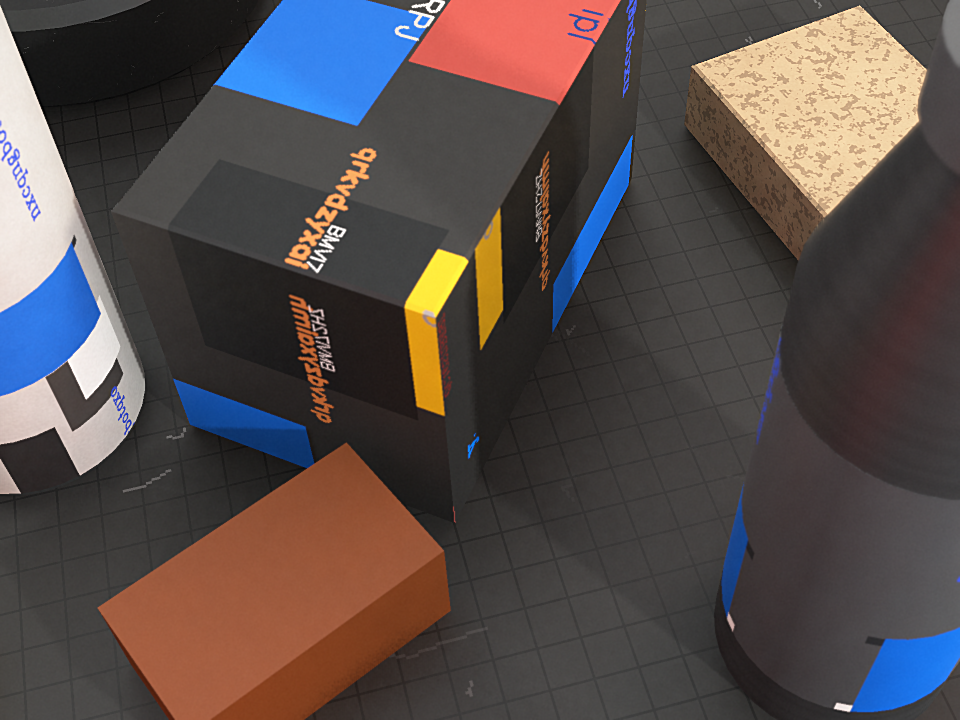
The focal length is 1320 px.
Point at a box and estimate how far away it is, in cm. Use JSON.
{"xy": [385, 225], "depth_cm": 25.3}
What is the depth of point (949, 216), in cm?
16.7
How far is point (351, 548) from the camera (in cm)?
26.7
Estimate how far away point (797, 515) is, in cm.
21.7
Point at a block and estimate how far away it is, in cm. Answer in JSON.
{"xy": [284, 599], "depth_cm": 26.1}
